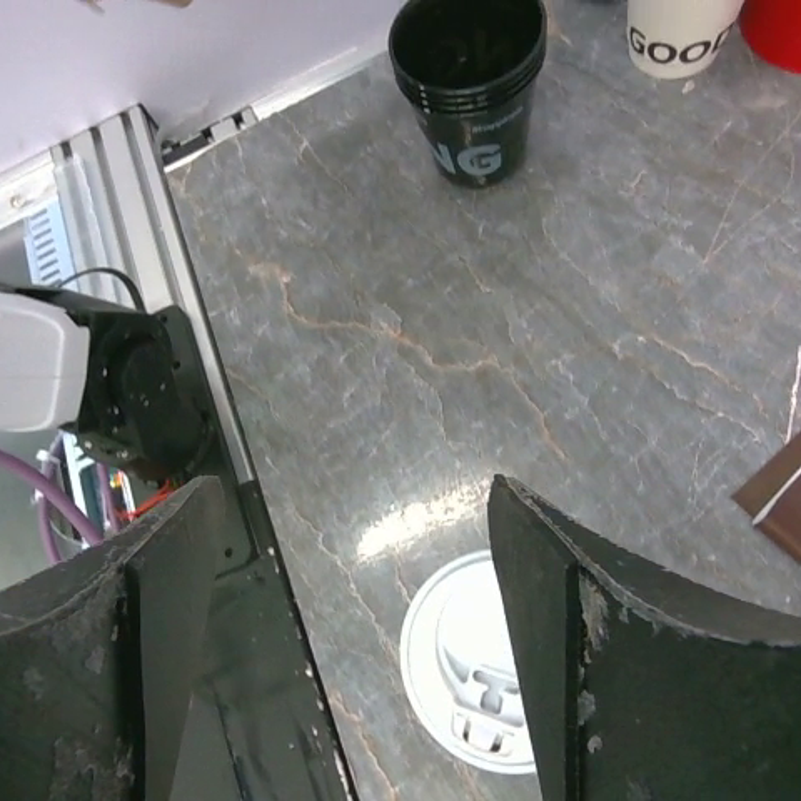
Along the camera's viewing axis, the white-lidded cup at pixel x=676, y=37 is 41.8 cm out.
Among the white plastic lid at pixel x=458, y=666 and the black paper cup at pixel x=469, y=57, the end effector's fingertips are closer to the white plastic lid.
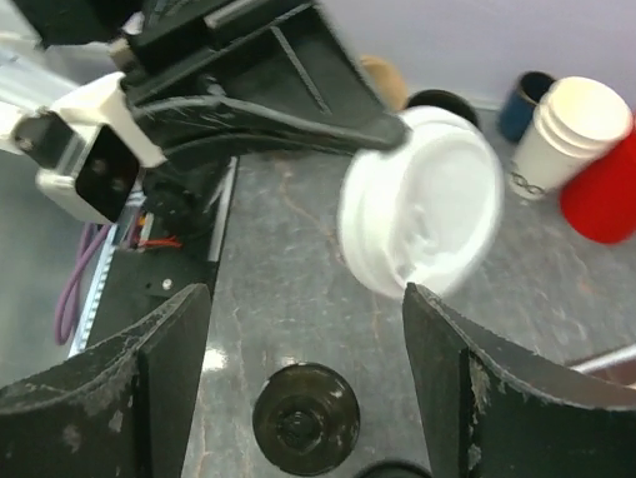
Along the camera's viewing axis, the white lid at pixel x=421, y=205 is 22.1 cm out.
